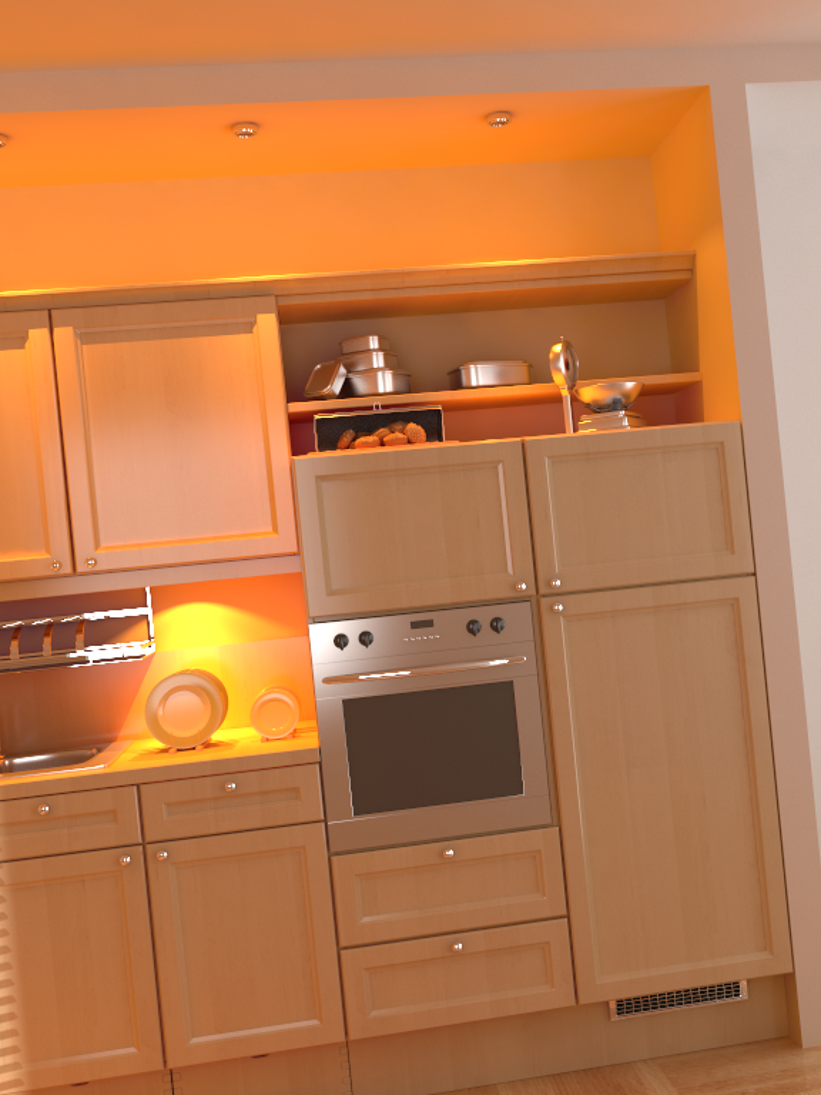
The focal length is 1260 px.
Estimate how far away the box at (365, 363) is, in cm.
371.0
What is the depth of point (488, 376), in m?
3.71
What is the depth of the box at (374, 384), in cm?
371.0
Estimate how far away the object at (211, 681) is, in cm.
344.9
